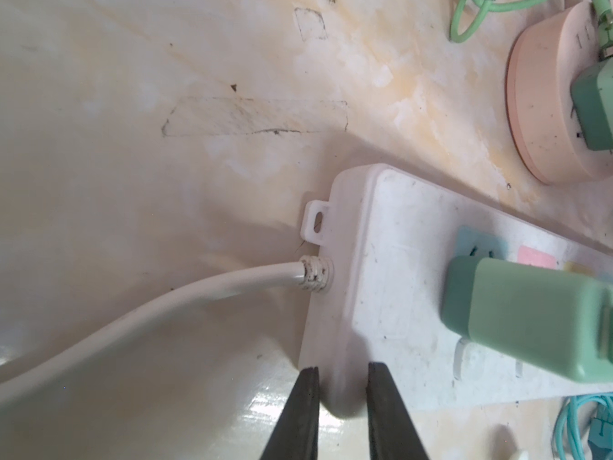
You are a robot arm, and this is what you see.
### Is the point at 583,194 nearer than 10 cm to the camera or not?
no

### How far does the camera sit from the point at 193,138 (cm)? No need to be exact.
~10 cm

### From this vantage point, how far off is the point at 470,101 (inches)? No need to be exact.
~6 in

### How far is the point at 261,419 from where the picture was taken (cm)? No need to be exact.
~12 cm

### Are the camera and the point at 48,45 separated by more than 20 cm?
no

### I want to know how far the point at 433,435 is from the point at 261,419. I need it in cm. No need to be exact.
~9 cm

